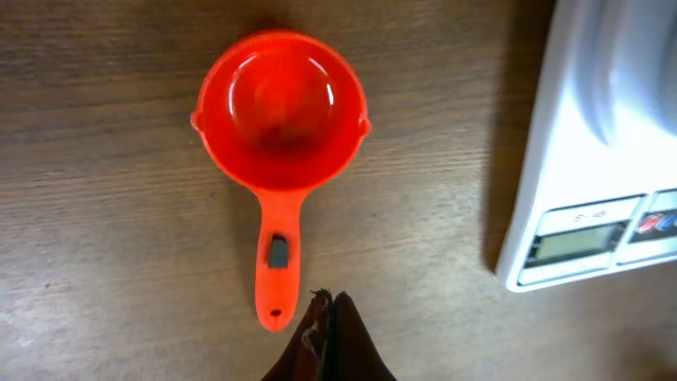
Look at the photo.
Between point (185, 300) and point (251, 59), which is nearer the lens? point (251, 59)
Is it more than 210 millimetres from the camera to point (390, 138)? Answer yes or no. no
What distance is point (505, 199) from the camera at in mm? 194 millimetres
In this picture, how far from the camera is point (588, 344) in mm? 272 millimetres
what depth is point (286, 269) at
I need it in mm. 158 millimetres
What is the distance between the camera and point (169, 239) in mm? 158 millimetres
